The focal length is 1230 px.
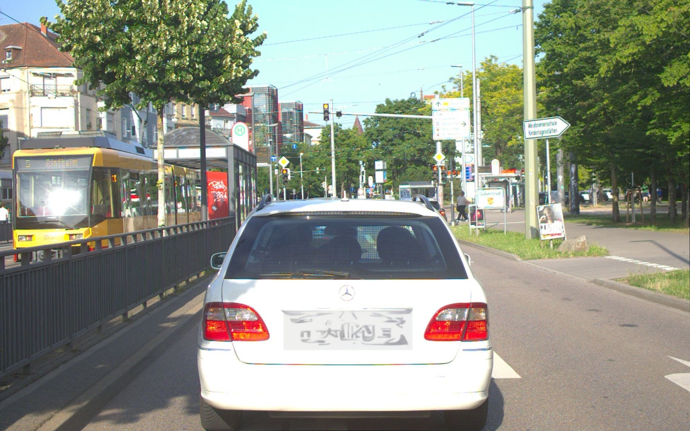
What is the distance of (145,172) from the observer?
34.4m

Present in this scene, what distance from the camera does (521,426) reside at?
27.0 ft

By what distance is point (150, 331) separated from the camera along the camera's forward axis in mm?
12721

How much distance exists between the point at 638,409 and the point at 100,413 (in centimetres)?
376

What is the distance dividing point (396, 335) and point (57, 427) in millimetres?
2228

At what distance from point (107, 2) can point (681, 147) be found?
77.4 feet

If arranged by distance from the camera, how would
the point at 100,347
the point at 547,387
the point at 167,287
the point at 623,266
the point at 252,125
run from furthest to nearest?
the point at 252,125 > the point at 623,266 > the point at 167,287 > the point at 100,347 > the point at 547,387

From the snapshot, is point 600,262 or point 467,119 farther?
point 467,119

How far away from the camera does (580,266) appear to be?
26565 millimetres

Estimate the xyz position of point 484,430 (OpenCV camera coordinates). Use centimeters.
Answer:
(85, 130, 735)

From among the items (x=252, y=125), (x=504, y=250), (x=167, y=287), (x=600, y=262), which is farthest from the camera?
(x=252, y=125)

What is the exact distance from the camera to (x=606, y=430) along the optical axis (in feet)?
26.3

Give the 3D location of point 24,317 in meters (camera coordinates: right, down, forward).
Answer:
(-2.32, 0.77, 8.98)

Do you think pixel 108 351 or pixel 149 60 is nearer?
pixel 108 351

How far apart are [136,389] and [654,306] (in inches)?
359

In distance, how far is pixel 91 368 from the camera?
32.9 feet

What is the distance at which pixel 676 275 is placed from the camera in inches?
879

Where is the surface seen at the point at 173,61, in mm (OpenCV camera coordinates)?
(-2639, -2308, 19149)

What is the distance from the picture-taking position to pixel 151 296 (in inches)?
577

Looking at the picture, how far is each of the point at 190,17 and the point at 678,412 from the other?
12.4 meters

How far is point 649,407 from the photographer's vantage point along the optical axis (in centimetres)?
891

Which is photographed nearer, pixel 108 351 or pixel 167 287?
pixel 108 351

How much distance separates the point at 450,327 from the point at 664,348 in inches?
239
